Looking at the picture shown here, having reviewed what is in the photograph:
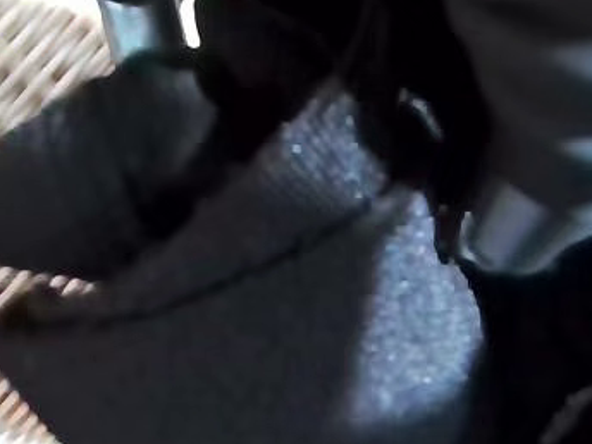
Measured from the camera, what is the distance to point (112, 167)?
60mm

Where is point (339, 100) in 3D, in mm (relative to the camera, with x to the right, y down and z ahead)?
(5, -14, 64)

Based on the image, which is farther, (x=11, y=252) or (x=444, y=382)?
(x=444, y=382)

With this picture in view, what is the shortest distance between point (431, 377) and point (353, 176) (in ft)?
0.118

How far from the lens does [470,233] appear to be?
87mm

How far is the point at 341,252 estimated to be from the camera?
0.069m

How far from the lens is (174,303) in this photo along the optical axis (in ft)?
0.203

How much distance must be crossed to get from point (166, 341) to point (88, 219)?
17mm

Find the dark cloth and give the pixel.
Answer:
[279,398]

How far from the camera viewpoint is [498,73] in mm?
61

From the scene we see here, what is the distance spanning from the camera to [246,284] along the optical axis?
0.212 feet

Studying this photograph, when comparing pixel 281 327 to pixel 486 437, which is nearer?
pixel 281 327

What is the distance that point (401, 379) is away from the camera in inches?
3.10

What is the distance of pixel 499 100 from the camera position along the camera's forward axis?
65 millimetres

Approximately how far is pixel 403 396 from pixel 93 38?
0.165 m

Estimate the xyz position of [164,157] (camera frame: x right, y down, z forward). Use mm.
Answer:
(-15, -7, 62)
